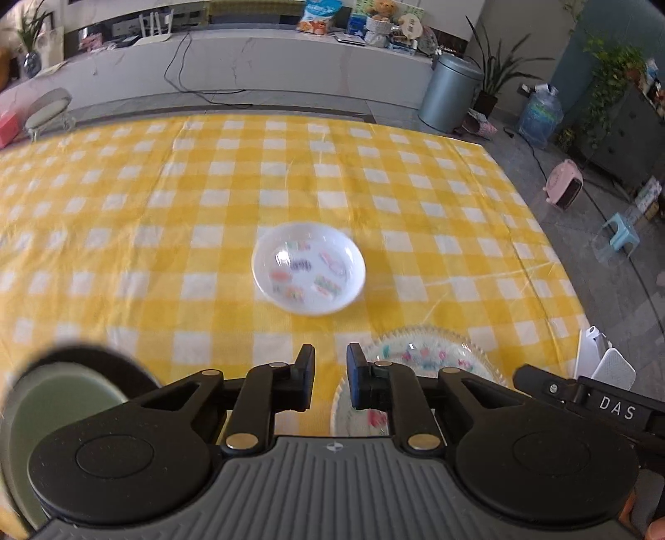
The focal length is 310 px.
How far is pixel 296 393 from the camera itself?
0.097 metres

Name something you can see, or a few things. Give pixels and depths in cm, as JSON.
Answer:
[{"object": "scalloped plate", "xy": [432, 353], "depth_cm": 23.4}, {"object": "yellow-checked cloth", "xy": [166, 199], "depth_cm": 29.4}, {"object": "grey bin", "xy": [447, 94], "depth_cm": 126.1}, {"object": "small white patterned dish", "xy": [309, 268], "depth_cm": 27.2}]

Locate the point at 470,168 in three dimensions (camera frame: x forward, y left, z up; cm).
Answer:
(44.5, -22.2, 17.5)

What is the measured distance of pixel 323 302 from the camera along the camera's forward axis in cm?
25.4

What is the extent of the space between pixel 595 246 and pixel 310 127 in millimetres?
1623

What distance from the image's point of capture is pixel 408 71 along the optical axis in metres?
1.322

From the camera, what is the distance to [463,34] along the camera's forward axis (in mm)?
1305

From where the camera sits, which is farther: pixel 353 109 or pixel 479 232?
pixel 353 109

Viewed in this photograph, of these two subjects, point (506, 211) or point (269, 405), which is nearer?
point (269, 405)

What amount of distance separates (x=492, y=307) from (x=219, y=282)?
26.6 cm

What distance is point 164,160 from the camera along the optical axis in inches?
12.99

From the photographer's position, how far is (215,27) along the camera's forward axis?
45.45 inches

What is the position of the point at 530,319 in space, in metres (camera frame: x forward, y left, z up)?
(0.291, -0.218, -0.046)

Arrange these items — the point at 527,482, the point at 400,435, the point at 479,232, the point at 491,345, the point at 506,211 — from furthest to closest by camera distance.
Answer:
1. the point at 506,211
2. the point at 479,232
3. the point at 491,345
4. the point at 400,435
5. the point at 527,482

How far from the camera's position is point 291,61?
4.061 feet

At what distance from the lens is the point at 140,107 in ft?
3.724

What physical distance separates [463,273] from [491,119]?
2.022m
